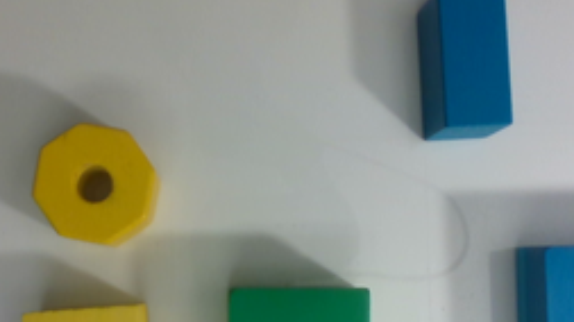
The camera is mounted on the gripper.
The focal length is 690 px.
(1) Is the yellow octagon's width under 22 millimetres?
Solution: Nope.
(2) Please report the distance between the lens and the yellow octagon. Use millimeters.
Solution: About 320 millimetres.
